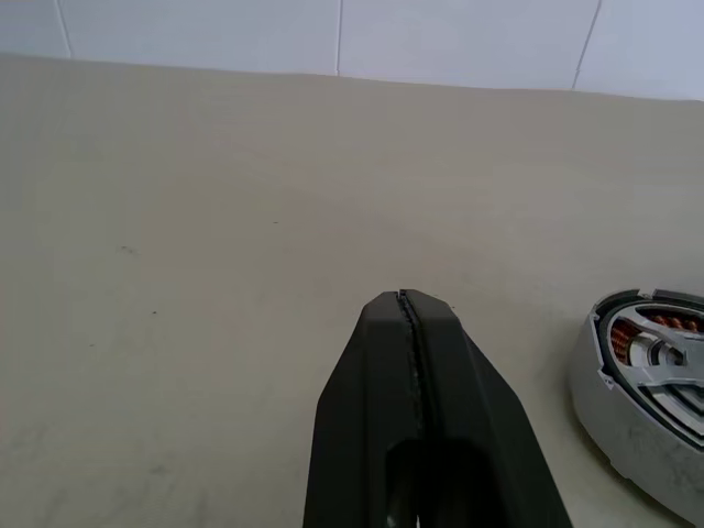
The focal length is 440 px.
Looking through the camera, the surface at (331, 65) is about 59.0 centimetres away.
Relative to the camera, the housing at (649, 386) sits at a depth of 14.0 centimetres.
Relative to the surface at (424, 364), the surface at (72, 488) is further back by 5.1 centimetres.
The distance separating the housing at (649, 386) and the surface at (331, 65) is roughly 56.6 centimetres.
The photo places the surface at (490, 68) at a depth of 62.8 centimetres.
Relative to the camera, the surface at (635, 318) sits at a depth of 16.4 centimetres.
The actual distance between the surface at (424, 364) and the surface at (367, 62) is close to 60.9 centimetres.
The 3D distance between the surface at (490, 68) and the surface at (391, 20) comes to 16.5 centimetres.
